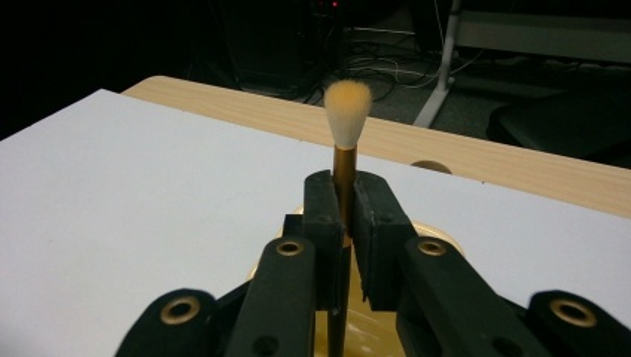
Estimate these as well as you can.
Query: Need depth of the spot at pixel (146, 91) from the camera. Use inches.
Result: Around 22.5 in.
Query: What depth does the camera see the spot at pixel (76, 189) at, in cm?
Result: It's 36.4 cm away.
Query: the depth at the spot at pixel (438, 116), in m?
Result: About 1.504 m from the camera.
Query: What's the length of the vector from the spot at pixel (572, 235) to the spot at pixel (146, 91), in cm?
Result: Just about 62.6 cm.
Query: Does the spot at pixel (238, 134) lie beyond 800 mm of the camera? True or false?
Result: false
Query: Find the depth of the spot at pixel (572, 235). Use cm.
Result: Looks like 25.4 cm.
